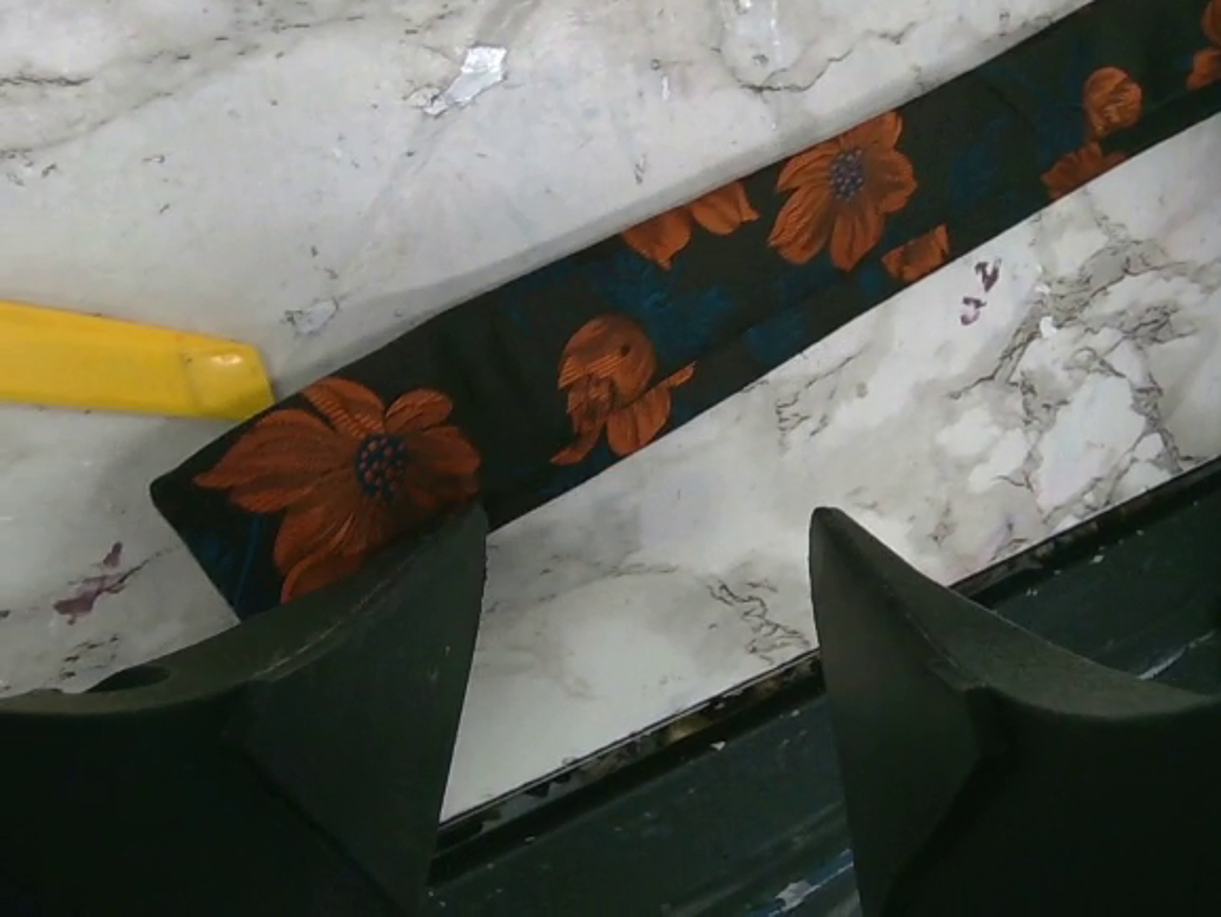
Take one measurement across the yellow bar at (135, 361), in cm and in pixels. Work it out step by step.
Physical size ≈ 1.4 cm
Endpoints: (131, 410), (139, 326)
Size in pixels = √((139 - 131)² + (410 - 326)²) = 84 px
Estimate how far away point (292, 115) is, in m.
0.140
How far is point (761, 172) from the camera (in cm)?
18.8
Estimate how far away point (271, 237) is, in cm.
14.2
